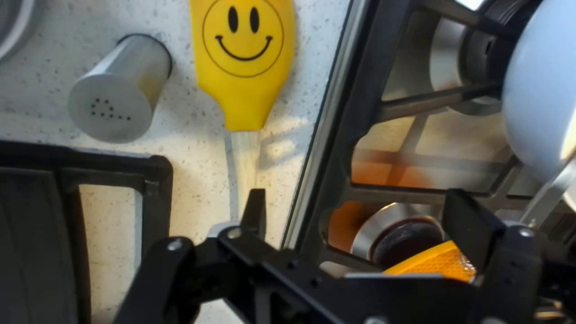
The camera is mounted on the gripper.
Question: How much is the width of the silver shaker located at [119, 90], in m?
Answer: Something like 0.034 m.

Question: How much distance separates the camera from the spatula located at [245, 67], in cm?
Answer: It's about 20.6 cm away.

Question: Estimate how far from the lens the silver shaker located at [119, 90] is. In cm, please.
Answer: 13.6 cm, roughly.

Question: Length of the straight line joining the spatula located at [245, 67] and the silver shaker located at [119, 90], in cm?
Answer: They're about 8.7 cm apart.

